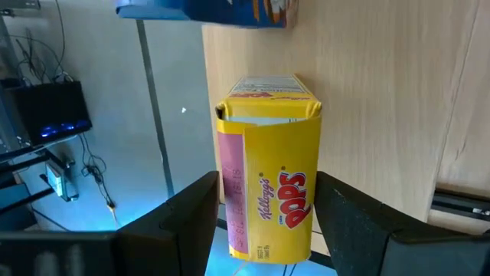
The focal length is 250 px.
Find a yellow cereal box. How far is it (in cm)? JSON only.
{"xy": [269, 119], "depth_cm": 8.7}
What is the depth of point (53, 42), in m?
2.270
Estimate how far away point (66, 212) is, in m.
3.514
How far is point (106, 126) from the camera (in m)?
2.272
